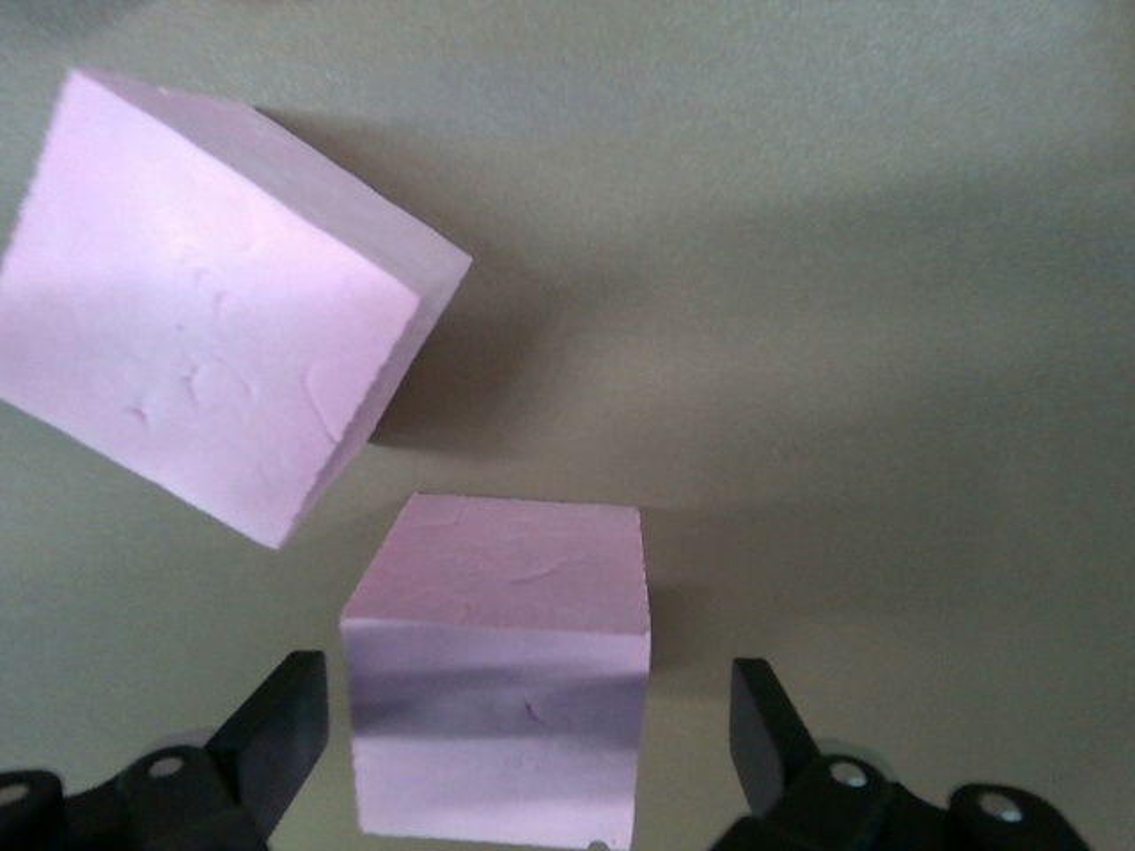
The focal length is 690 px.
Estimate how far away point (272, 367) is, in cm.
11.9
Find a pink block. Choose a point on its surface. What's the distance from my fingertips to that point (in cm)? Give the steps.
Where the fingertips would meet: pixel (529, 692), depth: about 16.4 cm
Pink block: pixel (219, 305), depth: about 11.6 cm
Ahead = object depth - fingertip depth = 11.6 - 16.4 = -4.8 cm
Right of the fingertips: about -5.0 cm
Down from the fingertips: about -8.4 cm
Straight-line distance = sqrt(ahead^2 + right^2 + down^2) = sqrt((-4.8)^2 + (-5.0)^2 + (-8.4)^2) = 10.9 cm
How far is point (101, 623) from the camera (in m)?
0.209
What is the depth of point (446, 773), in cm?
14.8
